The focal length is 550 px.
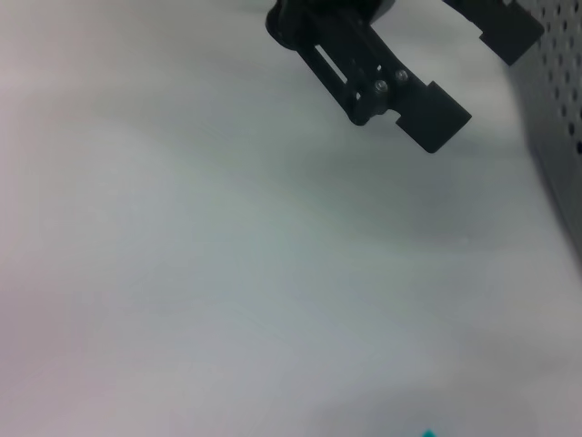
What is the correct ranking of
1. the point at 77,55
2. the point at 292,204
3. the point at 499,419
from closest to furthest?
the point at 499,419
the point at 292,204
the point at 77,55

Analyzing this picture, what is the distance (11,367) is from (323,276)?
13.1cm

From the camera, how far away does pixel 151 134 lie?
0.903 feet

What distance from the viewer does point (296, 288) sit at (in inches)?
9.46

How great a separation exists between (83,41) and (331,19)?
7.53 inches

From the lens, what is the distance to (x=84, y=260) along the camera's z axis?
24.2cm

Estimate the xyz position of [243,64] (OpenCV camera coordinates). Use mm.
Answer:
(-29, -85, 300)

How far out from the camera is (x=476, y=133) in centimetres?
28.5

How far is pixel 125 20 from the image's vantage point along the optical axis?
0.311 meters

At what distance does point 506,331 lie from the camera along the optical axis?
9.28 inches

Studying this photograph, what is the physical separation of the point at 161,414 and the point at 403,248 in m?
0.124

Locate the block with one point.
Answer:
(428, 433)

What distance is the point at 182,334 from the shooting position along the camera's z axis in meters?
0.228

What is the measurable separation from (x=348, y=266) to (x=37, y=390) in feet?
0.443

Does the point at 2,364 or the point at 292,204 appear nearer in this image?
the point at 2,364

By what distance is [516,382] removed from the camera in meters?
0.226

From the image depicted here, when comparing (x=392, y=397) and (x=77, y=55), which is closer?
(x=392, y=397)

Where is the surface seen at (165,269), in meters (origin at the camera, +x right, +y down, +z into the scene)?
(-0.058, 0.021, 0.241)
